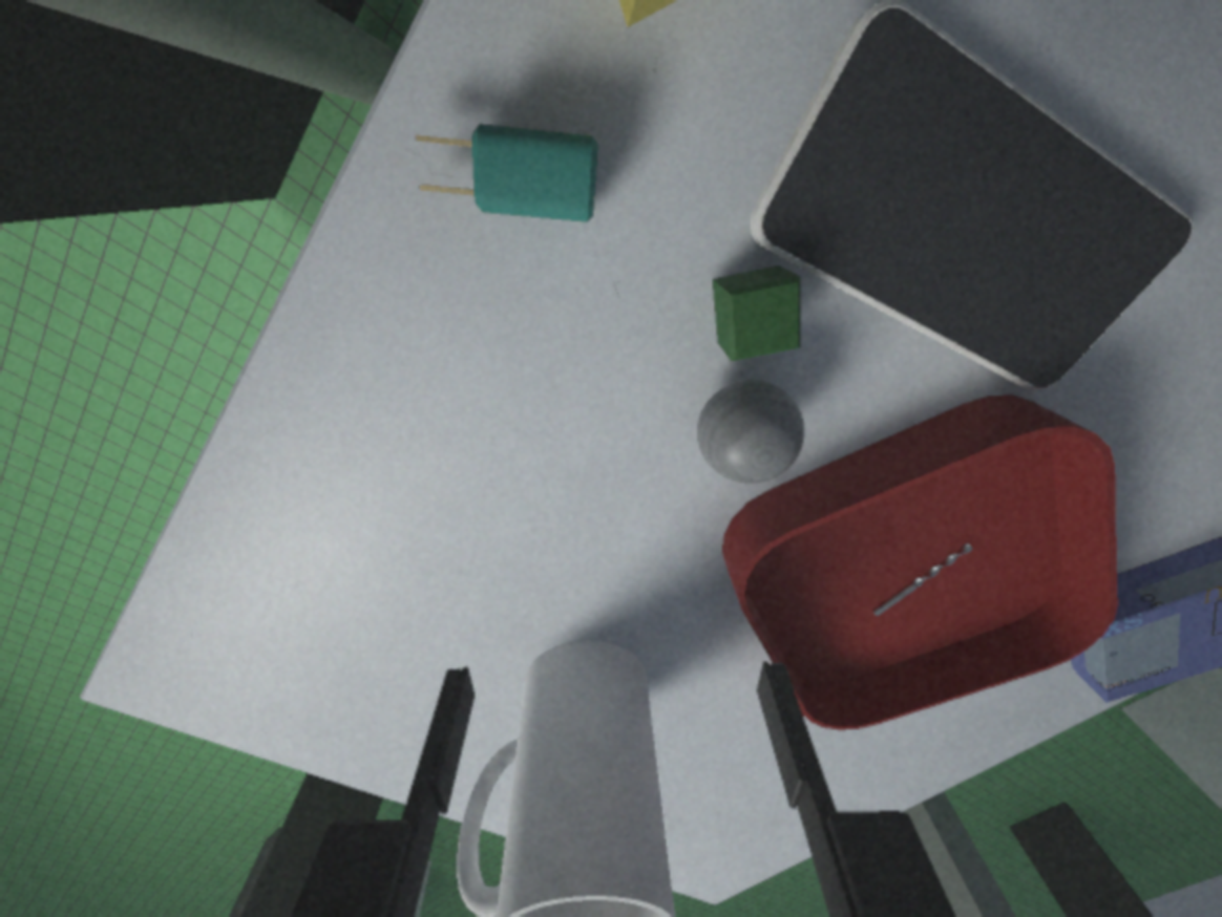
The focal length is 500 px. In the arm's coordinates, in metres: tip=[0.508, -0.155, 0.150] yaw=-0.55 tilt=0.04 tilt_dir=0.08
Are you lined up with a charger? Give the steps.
Charger: pixel (529, 172)
Going straight down, the gripper lands at: (602, 445)
Offset right in the picture ≈ -0.020 m
Offset up in the picture ≈ 0.102 m
Picture right, in the arm's axes = (cos(yaw), sin(yaw)) = (cos(-0.55), sin(-0.55)) = (0.853, -0.523)
Picture up, in the arm's axes = (-sin(yaw), cos(yaw)) = (0.523, 0.853)
Move = offset right × picture right + offset up × picture up = -0.020 × (0.853, -0.523) + 0.102 × (0.523, 0.853) = (0.036, 0.097) m
Goal = tip + move = (0.508, -0.155) + (0.036, 0.097) = (0.544, -0.058) m
Length of the move = √(0.036² + 0.097²) = 0.103 m
Lined up (within 0.02 m)? 0.103 ≥ 0.02, so no
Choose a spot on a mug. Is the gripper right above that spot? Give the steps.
Mug: pixel (575, 795)
Going straight down, the gripper lands at: (602, 445)
Offset right in the picture ≈ -0.015 m
Offset up in the picture ≈ -0.122 m
Picture right, in the arm's axes = (cos(yaw), sin(yaw)) = (cos(-0.55), sin(-0.55)) = (0.853, -0.523)
Picture up, in the arm's axes = (-sin(yaw), cos(yaw)) = (0.523, 0.853)
Move = offset right × picture right + offset up × picture up = -0.015 × (0.853, -0.523) + (-0.122) × (0.523, 0.853) = (-0.077, -0.096) m
Goal = tip + move = (0.508, -0.155) + (-0.077, -0.096) = (0.431, -0.251) m
Length of the move = √((-0.077)² + (-0.096)²) = 0.123 m
Lined up (within 0.02 m)? 0.123 ≥ 0.02, so no
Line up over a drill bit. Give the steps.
Drill bit: pixel (919, 581)
Going straight down, the gripper lands at: (602, 445)
Offset right in the picture ≈ 0.160 m
Offset up in the picture ≈ -0.081 m
Picture right, in the arm's axes = (cos(yaw), sin(yaw)) = (cos(-0.55), sin(-0.55)) = (0.853, -0.523)
Picture up, in the arm's axes = (-sin(yaw), cos(yaw)) = (0.523, 0.853)
Move = offset right × picture right + offset up × picture up = 0.160 × (0.853, -0.523) + (-0.081) × (0.523, 0.853) = (0.094, -0.153) m
Goal = tip + move = (0.508, -0.155) + (0.094, -0.153) = (0.602, -0.308) m
Length of the move = √(0.094² + (-0.153)²) = 0.180 m
Lined up already (within 0.02 m)? 0.180 ≥ 0.02, so no
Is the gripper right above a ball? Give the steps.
Ball: pixel (751, 432)
Going straight down, the gripper lands at: (602, 445)
Offset right in the picture ≈ 0.050 m
Offset up in the picture ≈ 0.024 m
Picture right, in the arm's axes = (cos(yaw), sin(yaw)) = (cos(-0.55), sin(-0.55)) = (0.853, -0.523)
Picture up, in the arm's axes = (-sin(yaw), cos(yaw)) = (0.523, 0.853)
Move = offset right × picture right + offset up × picture up = 0.050 × (0.853, -0.523) + 0.024 × (0.523, 0.853) = (0.055, -0.006) m
Goal = tip + move = (0.508, -0.155) + (0.055, -0.006) = (0.563, -0.161) m
Length of the move = √(0.055² + (-0.006)²) = 0.055 m
Lined up (within 0.02 m)? 0.055 ≥ 0.02, so no
